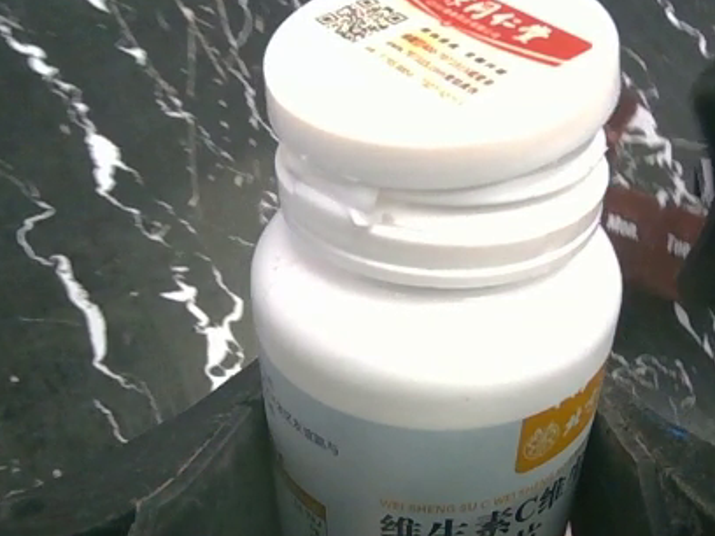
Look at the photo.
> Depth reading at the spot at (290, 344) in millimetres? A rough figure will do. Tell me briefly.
89mm or so.
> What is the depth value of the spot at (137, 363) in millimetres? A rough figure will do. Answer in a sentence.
I'd estimate 318mm.
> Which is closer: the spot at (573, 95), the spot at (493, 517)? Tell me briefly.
The spot at (573, 95), it seems.
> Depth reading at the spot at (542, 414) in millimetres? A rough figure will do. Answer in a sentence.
It's 87mm away.
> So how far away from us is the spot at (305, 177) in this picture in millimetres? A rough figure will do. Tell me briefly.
Close to 80mm.
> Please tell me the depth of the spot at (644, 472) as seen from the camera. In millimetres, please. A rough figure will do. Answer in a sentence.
I'd say 86mm.
